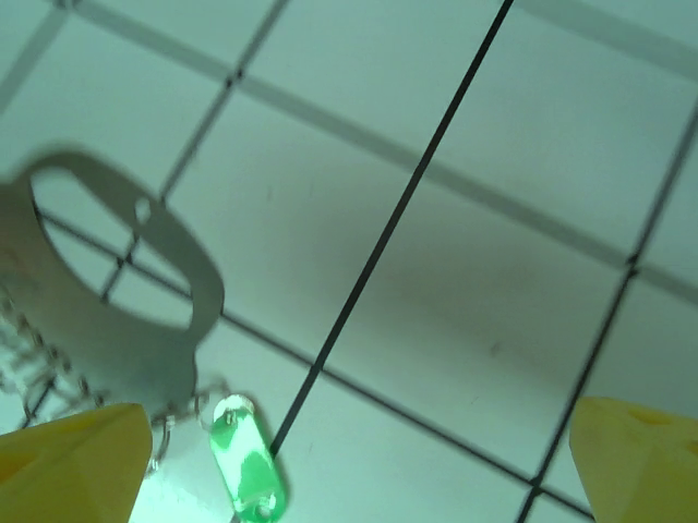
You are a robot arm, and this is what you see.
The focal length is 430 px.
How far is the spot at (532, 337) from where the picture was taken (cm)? 18.0 centimetres.
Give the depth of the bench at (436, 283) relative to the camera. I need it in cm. 18.5 centimetres.
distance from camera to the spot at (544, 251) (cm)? 18.5 centimetres.
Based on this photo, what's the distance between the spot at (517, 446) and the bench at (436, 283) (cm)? 7.3 centimetres.
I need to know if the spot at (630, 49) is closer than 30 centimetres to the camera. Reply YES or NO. YES.
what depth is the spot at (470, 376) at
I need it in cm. 17.8 centimetres.
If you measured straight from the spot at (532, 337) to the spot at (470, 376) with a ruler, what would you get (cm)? 3.1 centimetres.
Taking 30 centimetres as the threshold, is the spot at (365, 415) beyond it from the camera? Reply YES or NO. NO.
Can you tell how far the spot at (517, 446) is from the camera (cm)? 17.3 centimetres.
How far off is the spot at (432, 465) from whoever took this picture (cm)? 17.3 centimetres.
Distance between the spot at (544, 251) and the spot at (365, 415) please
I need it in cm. 10.4 centimetres.
